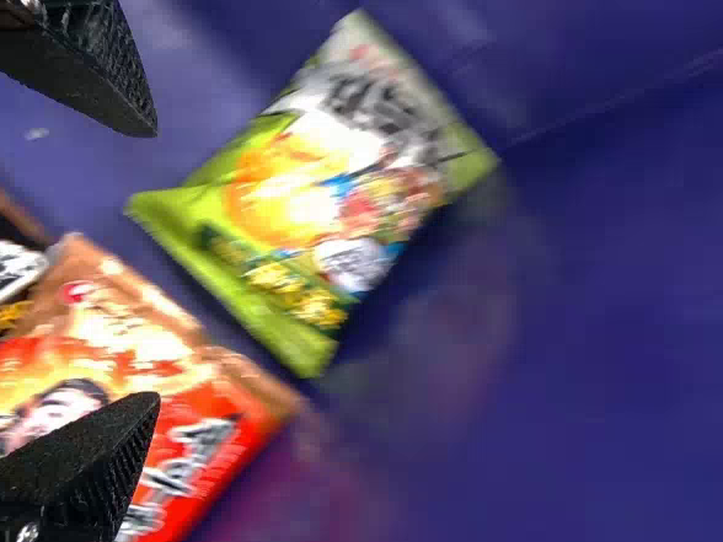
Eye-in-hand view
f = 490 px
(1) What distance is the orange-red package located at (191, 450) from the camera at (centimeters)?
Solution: 28.4
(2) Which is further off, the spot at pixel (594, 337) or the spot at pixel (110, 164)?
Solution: spot at pixel (110, 164)
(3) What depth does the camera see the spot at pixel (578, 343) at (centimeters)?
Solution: 19.3
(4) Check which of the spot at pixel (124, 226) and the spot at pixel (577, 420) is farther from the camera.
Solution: spot at pixel (124, 226)
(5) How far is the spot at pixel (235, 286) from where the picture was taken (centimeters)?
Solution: 32.4
